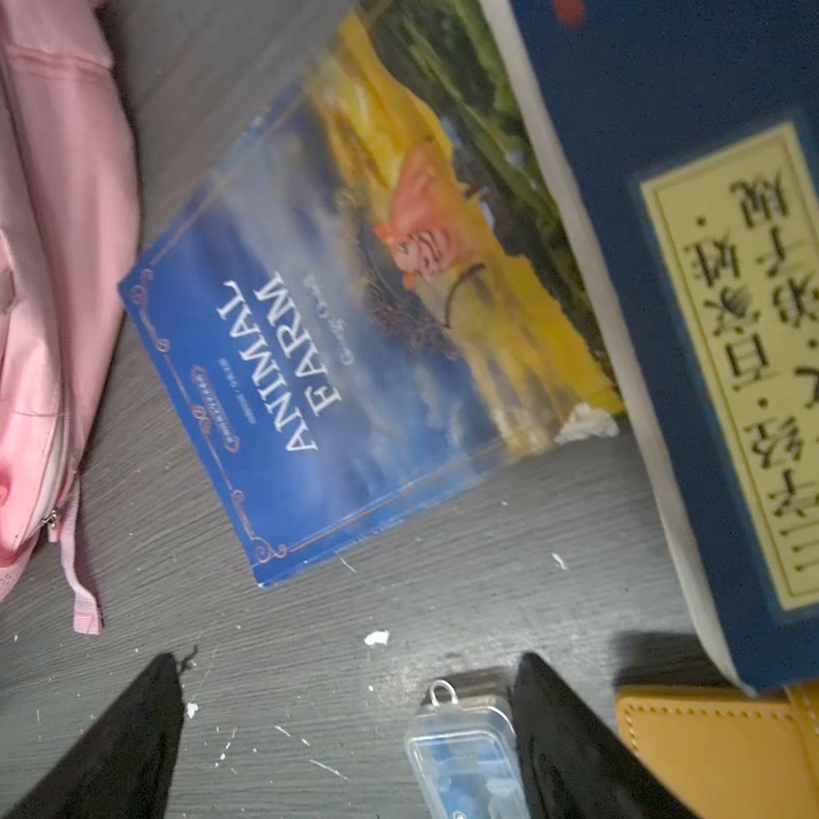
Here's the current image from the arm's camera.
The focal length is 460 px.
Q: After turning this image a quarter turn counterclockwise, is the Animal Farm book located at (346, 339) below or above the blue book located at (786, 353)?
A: Below.
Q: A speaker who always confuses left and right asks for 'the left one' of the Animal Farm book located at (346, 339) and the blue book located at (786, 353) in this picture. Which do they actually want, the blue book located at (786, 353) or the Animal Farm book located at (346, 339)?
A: The blue book.
